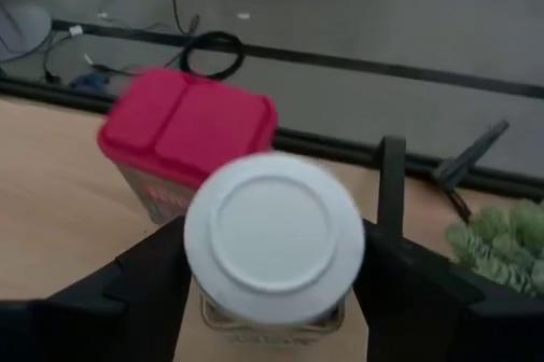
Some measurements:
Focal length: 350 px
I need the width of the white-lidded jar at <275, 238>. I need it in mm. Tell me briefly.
The white-lidded jar at <275, 238> is roughly 41 millimeters across.

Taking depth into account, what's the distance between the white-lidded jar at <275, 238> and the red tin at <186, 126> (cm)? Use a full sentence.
Going straight from the white-lidded jar at <275, 238> to the red tin at <186, 126> covers 7.4 centimeters.

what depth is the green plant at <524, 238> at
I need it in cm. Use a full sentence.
The green plant at <524, 238> is at a depth of 22.6 centimeters.

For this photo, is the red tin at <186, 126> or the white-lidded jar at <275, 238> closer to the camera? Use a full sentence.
Of the red tin at <186, 126> and the white-lidded jar at <275, 238>, the lower depth value goes to the white-lidded jar.

